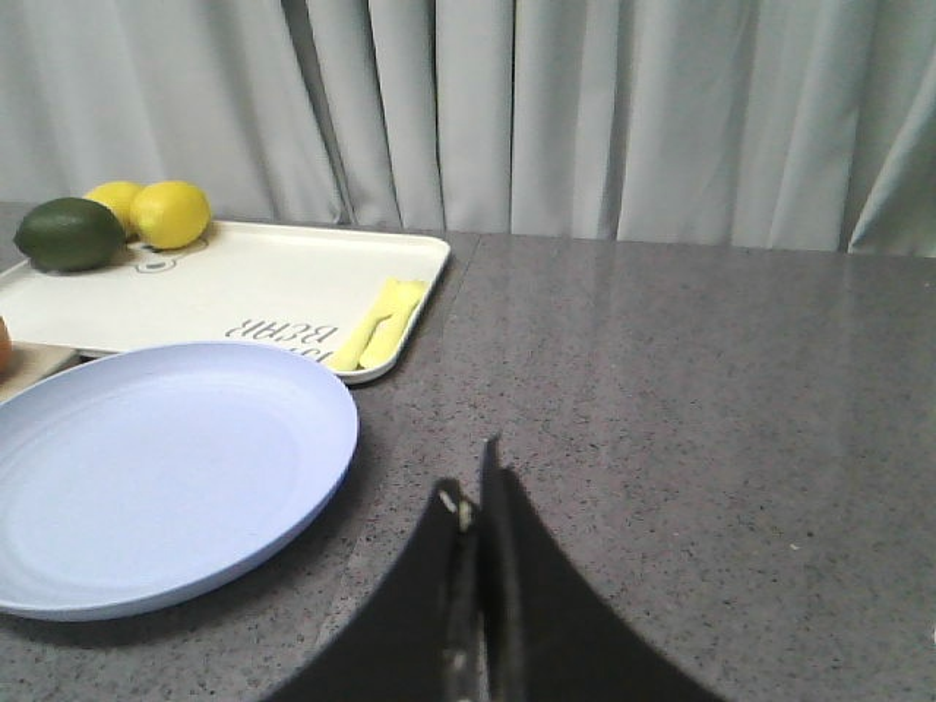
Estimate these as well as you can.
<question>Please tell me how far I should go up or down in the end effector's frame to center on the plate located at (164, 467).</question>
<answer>15.3 cm down</answer>
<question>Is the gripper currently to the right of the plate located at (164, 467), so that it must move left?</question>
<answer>yes</answer>
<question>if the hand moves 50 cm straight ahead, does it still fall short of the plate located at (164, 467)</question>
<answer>no</answer>
